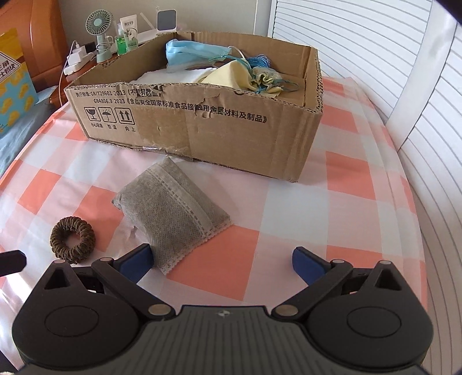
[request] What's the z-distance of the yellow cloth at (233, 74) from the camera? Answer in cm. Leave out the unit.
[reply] 21.9
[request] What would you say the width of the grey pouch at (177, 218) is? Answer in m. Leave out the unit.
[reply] 0.054
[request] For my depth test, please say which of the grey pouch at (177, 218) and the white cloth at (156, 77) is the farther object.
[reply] white cloth
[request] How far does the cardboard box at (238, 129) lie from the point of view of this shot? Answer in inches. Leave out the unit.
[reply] 6.0
